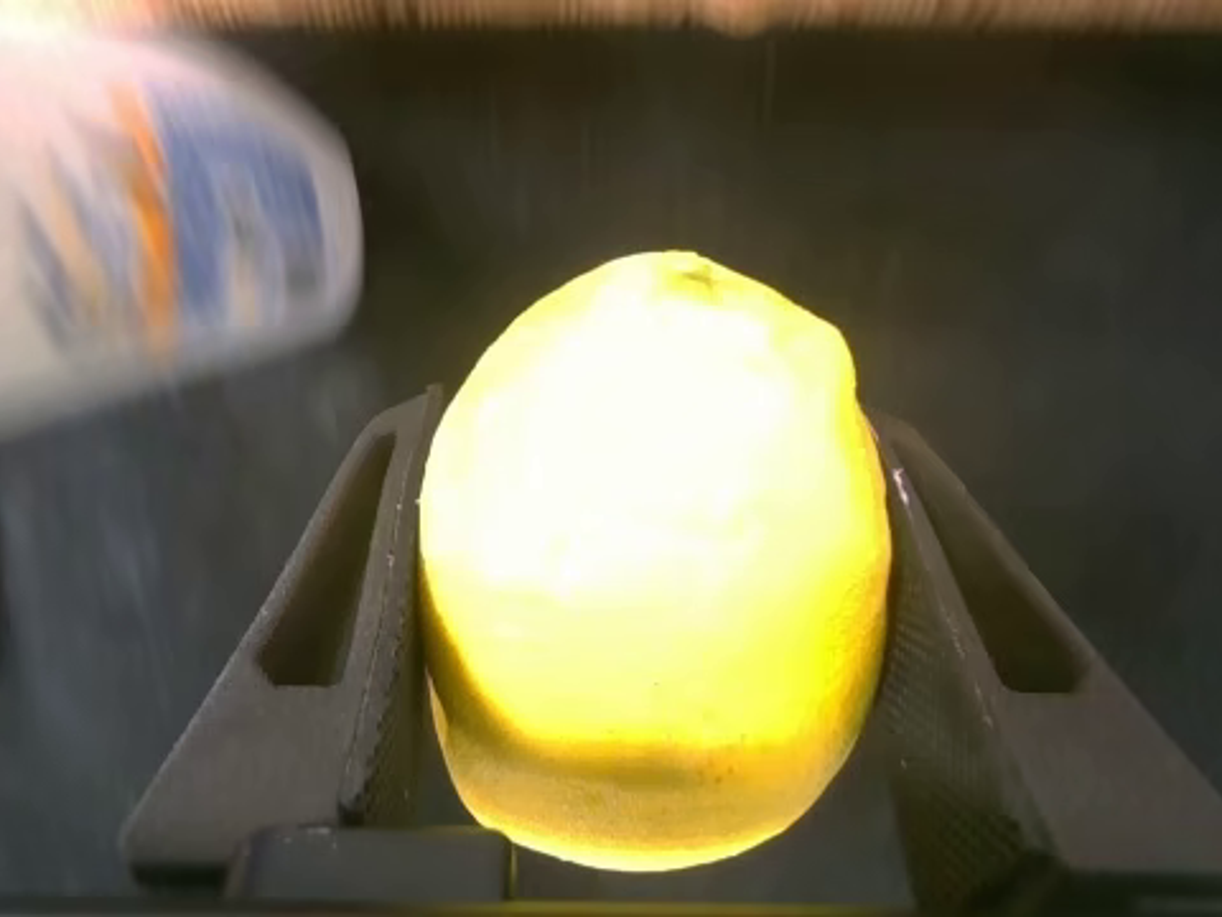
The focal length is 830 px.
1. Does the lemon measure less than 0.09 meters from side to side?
Yes
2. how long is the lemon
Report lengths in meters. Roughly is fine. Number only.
0.07
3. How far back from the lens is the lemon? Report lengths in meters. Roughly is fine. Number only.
0.08
